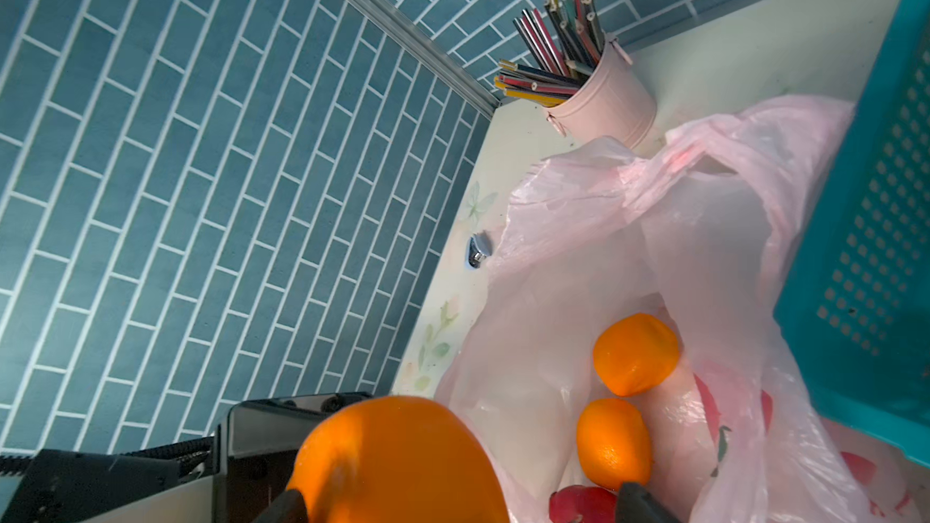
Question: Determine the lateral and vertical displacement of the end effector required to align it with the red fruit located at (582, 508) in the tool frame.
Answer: right by 10.4 cm / down by 18.6 cm

